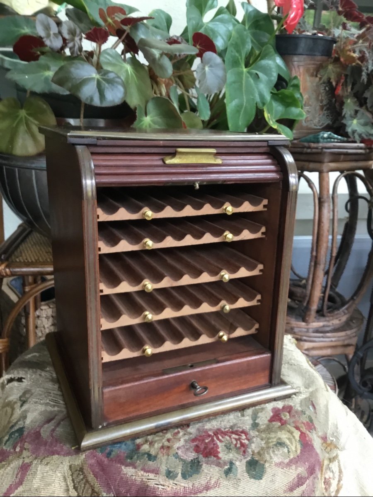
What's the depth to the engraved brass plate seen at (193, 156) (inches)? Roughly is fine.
27
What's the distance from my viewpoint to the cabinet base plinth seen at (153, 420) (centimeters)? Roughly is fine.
73
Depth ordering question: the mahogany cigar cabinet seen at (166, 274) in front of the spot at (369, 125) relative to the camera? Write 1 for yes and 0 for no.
1
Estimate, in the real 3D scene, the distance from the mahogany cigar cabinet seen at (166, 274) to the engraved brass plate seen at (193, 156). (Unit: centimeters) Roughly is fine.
15
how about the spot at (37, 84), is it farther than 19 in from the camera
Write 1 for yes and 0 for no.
1
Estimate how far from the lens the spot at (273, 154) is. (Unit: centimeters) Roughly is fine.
74
